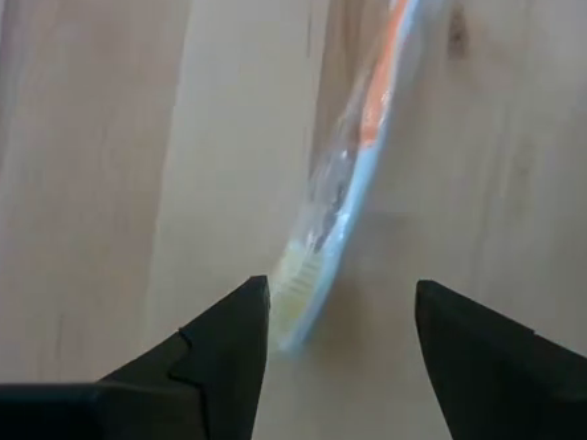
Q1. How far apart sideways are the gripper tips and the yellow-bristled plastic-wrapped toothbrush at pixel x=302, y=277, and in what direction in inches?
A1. 0.4 in left.

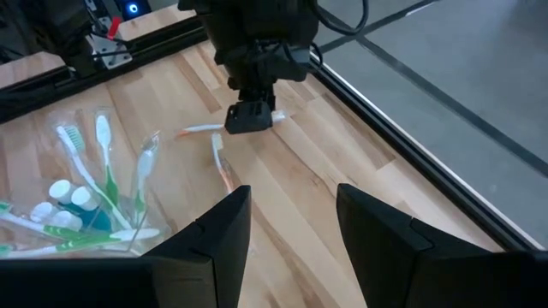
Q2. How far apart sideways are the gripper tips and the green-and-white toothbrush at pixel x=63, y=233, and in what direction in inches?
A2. 8.9 in left.

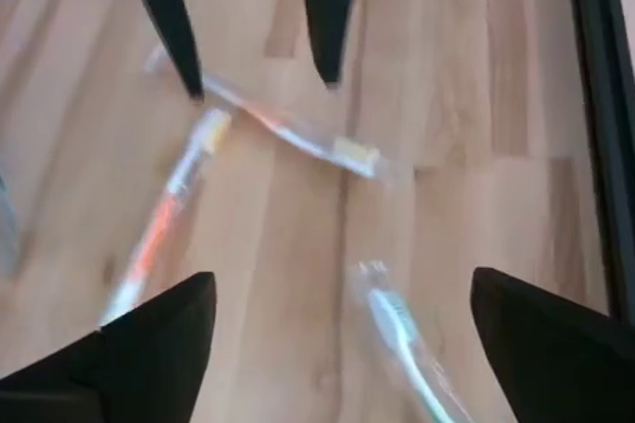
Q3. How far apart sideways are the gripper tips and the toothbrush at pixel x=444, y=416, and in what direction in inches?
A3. 2.0 in right.

